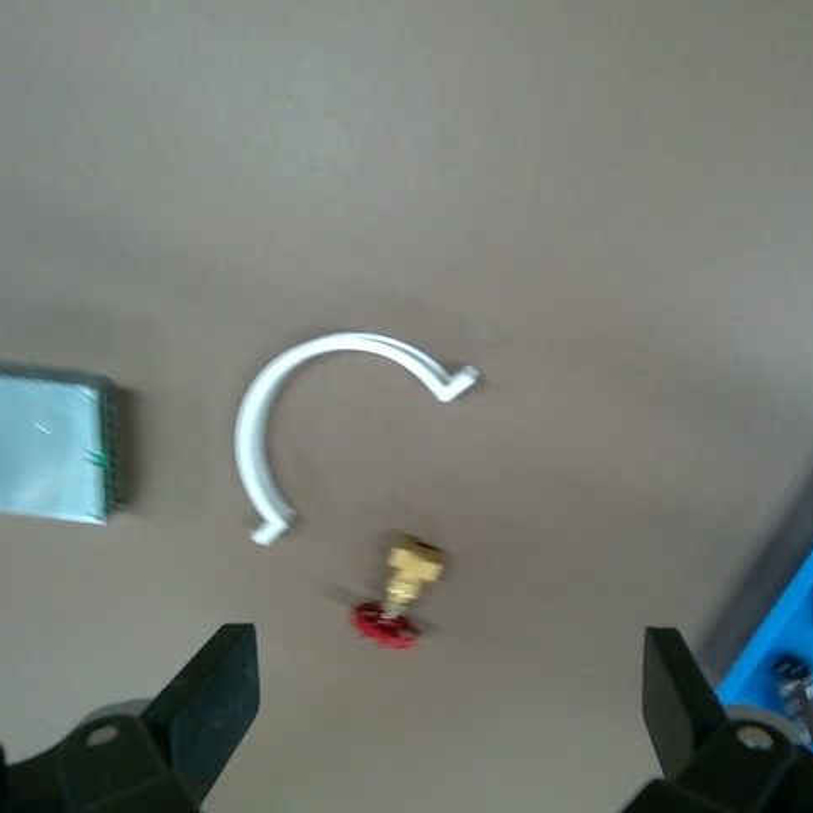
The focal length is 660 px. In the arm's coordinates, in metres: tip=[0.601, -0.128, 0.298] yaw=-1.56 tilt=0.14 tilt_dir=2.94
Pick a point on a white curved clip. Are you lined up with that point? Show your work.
White curved clip: pixel (251, 432)
Spot straight below the gripper: (489, 405)
Error right in the image ~ -0.164 m
Error up in the image ~ -0.013 m
Image right, in the arm's axes = (cos(yaw), sin(yaw)) = (cos(-1.56), sin(-1.56)) = (0.011, -1.000)
Image up, in the arm's axes = (-sin(yaw), cos(yaw)) = (1.000, 0.011)
Move = error right * image right + error up * image up = -0.164 * (0.011, -1.000) + (-0.013) * (1.000, 0.011) = (-0.015, 0.164) m
New position = tip + move = (0.601, -0.128) + (-0.015, 0.164) = (0.586, 0.036) m
Length of the move = sqrt((-0.015)**2 + 0.164**2) = 0.165 m
Lined up (within 0.02 m)? 0.165 >= 0.02, so no
